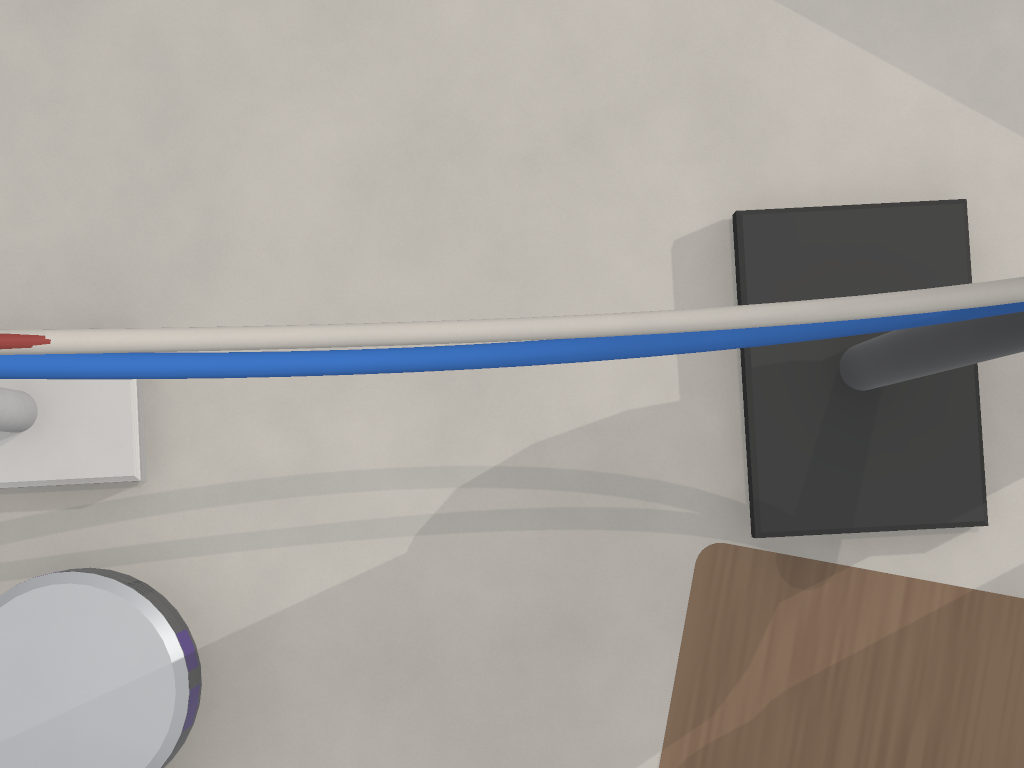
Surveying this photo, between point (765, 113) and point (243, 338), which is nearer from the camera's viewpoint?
point (243, 338)

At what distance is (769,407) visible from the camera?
65.6 centimetres

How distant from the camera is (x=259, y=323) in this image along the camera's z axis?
672mm

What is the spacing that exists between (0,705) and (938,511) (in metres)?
0.346

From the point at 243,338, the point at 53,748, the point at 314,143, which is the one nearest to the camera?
the point at 243,338

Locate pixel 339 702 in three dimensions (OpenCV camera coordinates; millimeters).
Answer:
(-64, 119, 664)

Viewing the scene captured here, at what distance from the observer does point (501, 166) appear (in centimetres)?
67.5

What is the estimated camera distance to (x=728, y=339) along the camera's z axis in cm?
46.2

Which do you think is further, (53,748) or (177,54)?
(177,54)

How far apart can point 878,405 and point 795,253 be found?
0.210ft

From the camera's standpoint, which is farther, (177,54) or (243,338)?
(177,54)

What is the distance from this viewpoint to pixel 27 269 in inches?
26.48

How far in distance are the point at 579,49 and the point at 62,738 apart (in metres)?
0.317

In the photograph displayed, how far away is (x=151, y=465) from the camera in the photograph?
2.194ft

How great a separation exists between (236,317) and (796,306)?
0.318 meters

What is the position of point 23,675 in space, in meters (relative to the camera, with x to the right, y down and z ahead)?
(-0.173, 0.103, 0.630)

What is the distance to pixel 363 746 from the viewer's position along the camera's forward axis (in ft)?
2.177

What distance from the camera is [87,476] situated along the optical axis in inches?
25.73

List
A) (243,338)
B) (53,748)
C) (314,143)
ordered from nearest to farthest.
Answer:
(243,338) < (53,748) < (314,143)

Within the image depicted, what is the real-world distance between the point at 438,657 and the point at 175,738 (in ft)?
0.331

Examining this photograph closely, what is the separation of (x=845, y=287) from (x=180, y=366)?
11.34 inches

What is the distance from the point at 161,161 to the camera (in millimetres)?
675

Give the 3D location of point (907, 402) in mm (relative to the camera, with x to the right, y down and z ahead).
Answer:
(146, 7, 656)
